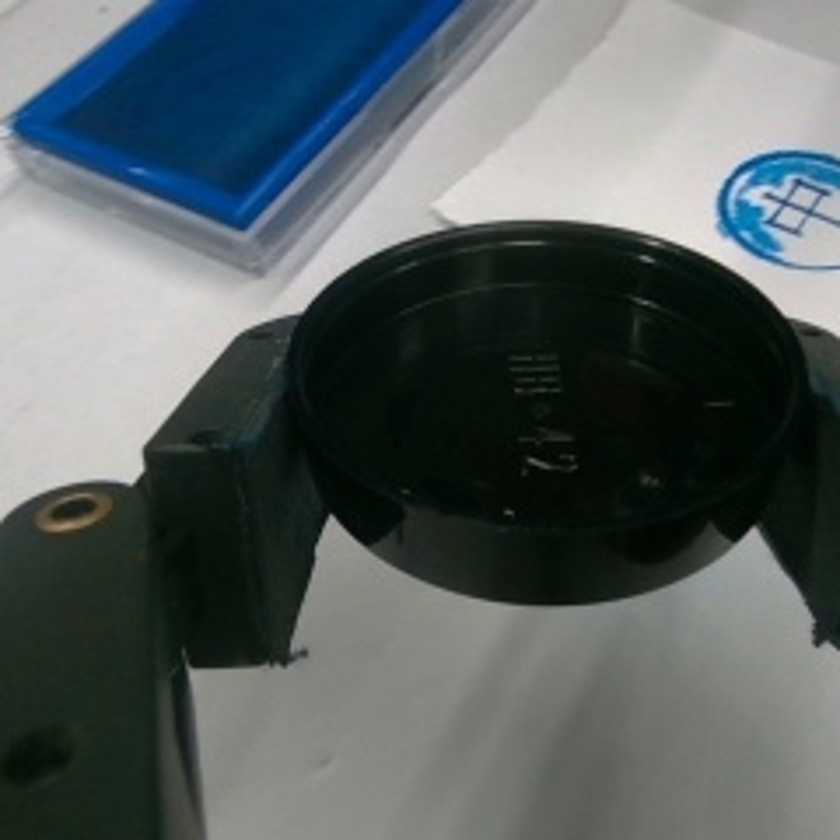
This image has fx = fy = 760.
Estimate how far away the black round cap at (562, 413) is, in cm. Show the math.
Actual size ≈ 5.4 cm
Edge pixels: (292, 413), (803, 413)
Size in pixels = 803 − 292 = 511 px
Depth = focal length × actual size / size in pixels = 760 × 5.4 / 511 = 8.0 cm
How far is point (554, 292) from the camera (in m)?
0.093
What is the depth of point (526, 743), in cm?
12.7
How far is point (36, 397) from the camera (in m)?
0.172
